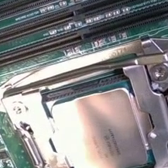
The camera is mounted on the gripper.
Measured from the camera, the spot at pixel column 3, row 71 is 5.9 in away.
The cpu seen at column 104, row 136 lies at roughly 5.7 in from the camera.
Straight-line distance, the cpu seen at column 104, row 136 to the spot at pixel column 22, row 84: 1.8 in.
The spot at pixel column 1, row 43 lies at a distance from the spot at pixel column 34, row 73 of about 0.8 in.
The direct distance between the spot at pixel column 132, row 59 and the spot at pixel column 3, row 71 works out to 2.4 in.
